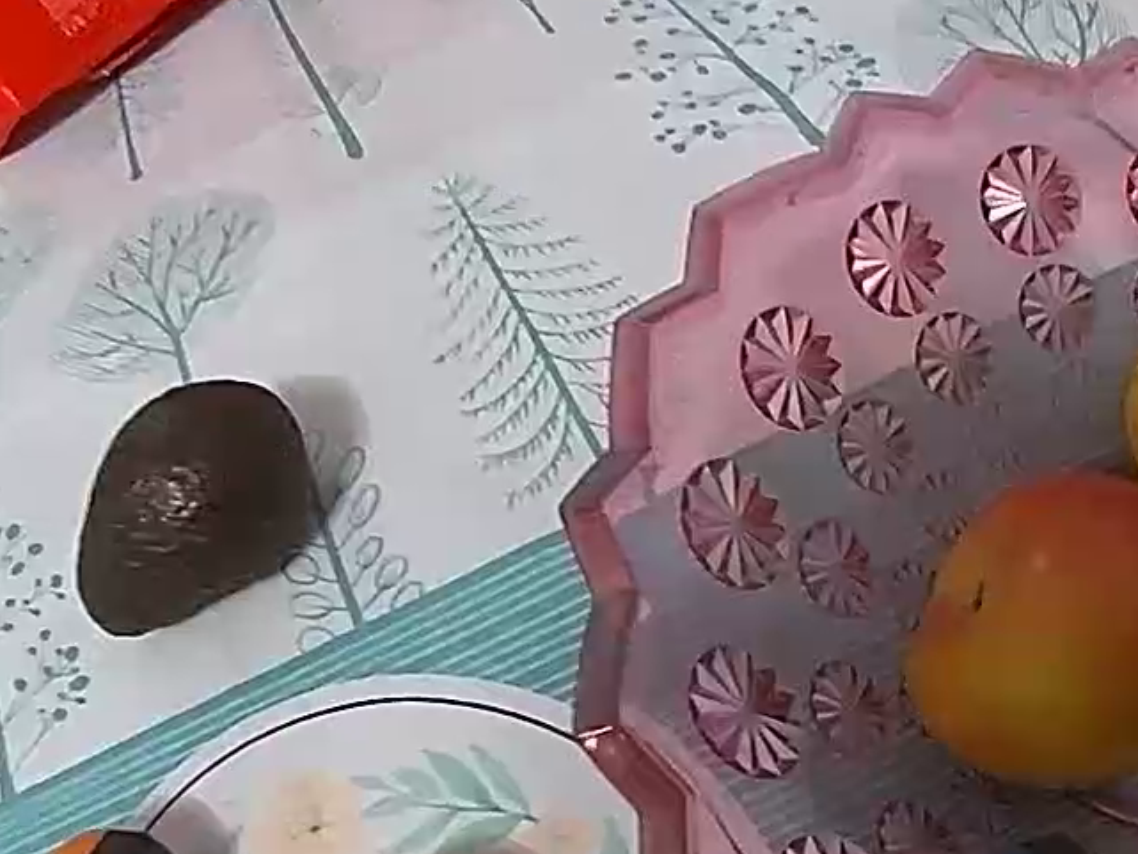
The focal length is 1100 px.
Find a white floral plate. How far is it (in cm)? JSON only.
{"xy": [336, 794], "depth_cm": 27.7}
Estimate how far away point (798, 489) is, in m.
0.247
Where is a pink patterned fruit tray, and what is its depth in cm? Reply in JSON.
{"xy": [909, 322], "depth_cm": 26.0}
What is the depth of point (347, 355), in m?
0.341
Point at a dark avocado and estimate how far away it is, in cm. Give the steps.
Pixel: (199, 506)
Opposite edges: (137, 412), (230, 592)
Apparent size = √((230 − 137)² + (592 − 412)²) = 203 px
Physical size ≈ 5.6 cm
Distance = focal length × physical size / apparent size = 1100 × 5.6 / 203 = 30.3 cm
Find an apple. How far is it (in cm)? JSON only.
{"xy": [1057, 650], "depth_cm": 19.4}
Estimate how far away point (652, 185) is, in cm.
34.4
